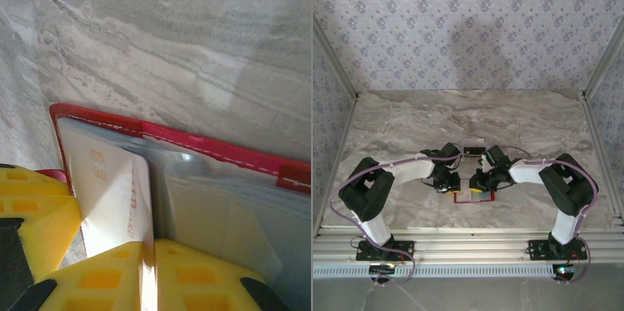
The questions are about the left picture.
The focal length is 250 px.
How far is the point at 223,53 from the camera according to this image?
56mm

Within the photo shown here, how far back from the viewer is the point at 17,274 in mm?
95

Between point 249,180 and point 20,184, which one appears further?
point 20,184

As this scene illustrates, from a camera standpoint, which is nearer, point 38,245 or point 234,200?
point 234,200

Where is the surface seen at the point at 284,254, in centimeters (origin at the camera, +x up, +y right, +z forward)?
(-2.3, 3.0, 5.9)

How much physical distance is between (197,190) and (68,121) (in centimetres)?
6.5

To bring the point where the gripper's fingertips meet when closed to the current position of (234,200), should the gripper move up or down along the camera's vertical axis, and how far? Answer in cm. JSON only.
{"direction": "up", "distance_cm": 2.4}

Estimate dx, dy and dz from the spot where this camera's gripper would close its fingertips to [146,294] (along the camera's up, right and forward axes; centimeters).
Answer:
(-1.9, -0.1, 0.5)

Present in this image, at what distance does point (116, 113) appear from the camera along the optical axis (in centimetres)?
8.9

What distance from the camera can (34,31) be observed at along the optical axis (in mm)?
108

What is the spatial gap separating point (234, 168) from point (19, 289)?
0.313 ft

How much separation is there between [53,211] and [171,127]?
66 millimetres

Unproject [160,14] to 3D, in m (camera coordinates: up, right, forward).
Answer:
(0.035, 0.001, 0.063)

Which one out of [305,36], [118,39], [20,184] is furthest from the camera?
[20,184]

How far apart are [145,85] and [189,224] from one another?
4.4 cm

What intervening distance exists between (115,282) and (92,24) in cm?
8.0

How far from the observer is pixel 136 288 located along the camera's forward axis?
0.196ft

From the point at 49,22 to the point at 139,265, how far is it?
9.5cm

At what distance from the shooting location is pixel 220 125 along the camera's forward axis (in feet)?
0.207

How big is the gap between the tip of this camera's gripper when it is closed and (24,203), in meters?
0.058

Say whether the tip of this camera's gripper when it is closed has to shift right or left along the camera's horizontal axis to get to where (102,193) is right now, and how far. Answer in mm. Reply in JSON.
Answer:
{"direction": "left", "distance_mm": 19}

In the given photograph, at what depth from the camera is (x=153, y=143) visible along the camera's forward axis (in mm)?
79

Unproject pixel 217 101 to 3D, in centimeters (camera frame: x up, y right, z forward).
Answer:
(1.3, 1.5, 6.1)

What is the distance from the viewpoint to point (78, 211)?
126 millimetres

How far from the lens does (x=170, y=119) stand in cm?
7.4

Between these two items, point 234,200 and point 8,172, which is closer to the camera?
point 234,200

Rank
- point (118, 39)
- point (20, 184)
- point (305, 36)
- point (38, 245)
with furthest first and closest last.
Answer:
point (20, 184) > point (38, 245) > point (118, 39) > point (305, 36)
